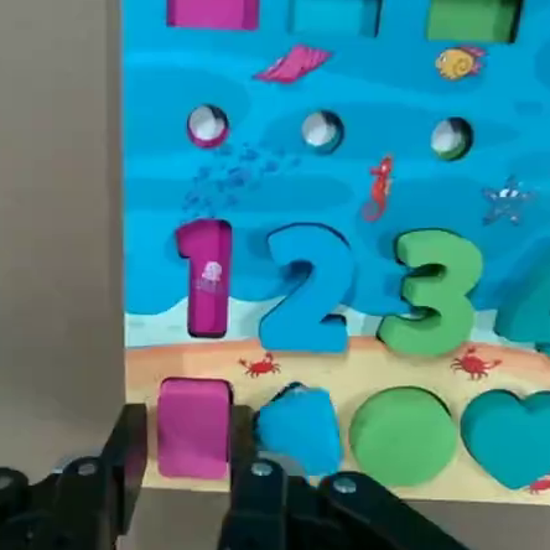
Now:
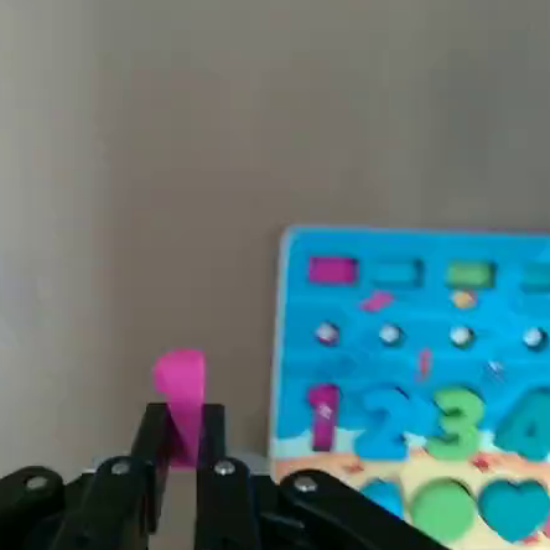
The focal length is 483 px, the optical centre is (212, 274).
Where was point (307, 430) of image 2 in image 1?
[181, 302]
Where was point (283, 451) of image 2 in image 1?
[141, 336]
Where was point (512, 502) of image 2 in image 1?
[517, 427]
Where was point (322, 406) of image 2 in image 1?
[206, 264]
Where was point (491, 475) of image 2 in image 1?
[485, 382]
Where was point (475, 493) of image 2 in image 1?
[457, 412]
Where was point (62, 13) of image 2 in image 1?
out of view
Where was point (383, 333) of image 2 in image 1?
[309, 131]
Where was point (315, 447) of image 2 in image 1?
[195, 332]
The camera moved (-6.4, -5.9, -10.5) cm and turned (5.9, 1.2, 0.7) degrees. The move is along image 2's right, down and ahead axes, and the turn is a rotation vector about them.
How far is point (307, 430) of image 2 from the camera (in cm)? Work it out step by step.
In image 1: (181, 302)
Lens distortion: small
Without the rotation = (181, 302) rotated by (-5.9, -1.2, -0.7) degrees = (171, 353)
Shift in x = 171 - 307 = -136 px
Pixels from centre = 171 - 212 = -41 px
Depth = (focal length * move right - pixels from centre * move ahead) / shift = (483 * (-6.4) - (-41) * (-10.5)) / (-136) = (-3091.2 - 430.5) / (-136) = -3521.7 / (-136) = 25.9 cm
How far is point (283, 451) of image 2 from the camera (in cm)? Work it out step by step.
In image 1: (141, 336)
Lens distortion: small
Without the rotation = (141, 336) rotated by (-5.9, -1.2, -0.7) degrees = (130, 389)
Shift in x = 130 - 283 = -153 px
Pixels from centre = 130 - 212 = -82 px
Depth = (focal length * move right - pixels from centre * move ahead) / shift = (483 * (-6.4) - (-82) * (-10.5)) / (-153) = (-3091.2 - 861) / (-153) = -3952.2 / (-153) = 25.8 cm
